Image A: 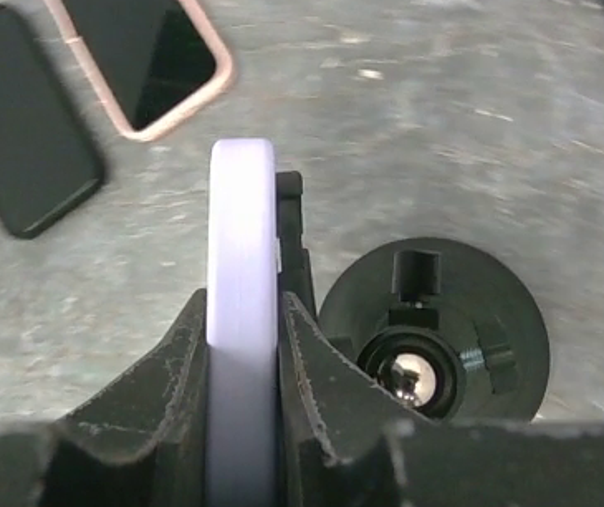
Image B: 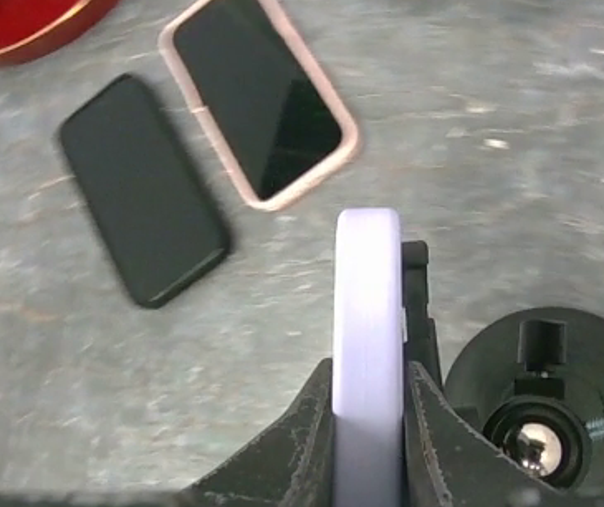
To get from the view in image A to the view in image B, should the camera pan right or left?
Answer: left
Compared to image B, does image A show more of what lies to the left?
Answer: no
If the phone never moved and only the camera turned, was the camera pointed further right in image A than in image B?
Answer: yes
